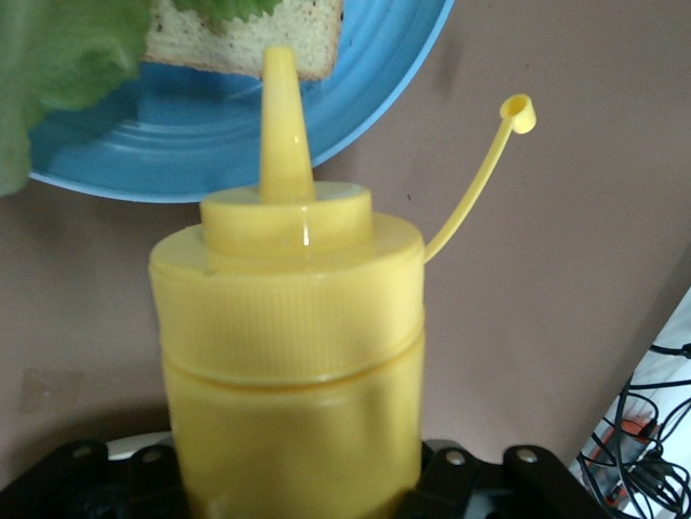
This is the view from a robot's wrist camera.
[request] how far away is the toast at pixel (216,37) from the camera in this shot
Options: 5.5 inches | 10.9 inches
[reply] 5.5 inches
[request] Does the camera see the spot at (444,302) from a shorter distance than the spot at (526,476)?
Options: No | Yes
[reply] No
[request] Quick one: depth of the spot at (477,216)?
Options: 9.5 inches | 13.9 inches
[reply] 9.5 inches
[request] Out of the spot at (366,491) and the spot at (507,308), which is closer in?
Options: the spot at (366,491) | the spot at (507,308)
[reply] the spot at (366,491)
[request] What is the direct line distance between the spot at (138,244) and the toast at pixel (216,37)?
Options: 3.7 inches | 5.5 inches
[reply] 3.7 inches
